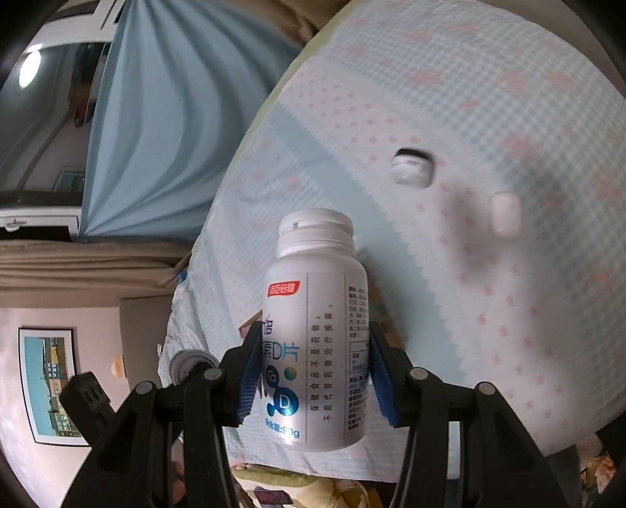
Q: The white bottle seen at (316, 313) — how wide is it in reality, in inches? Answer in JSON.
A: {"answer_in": 1.7}
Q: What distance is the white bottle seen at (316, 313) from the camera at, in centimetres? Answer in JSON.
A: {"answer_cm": 9.1}
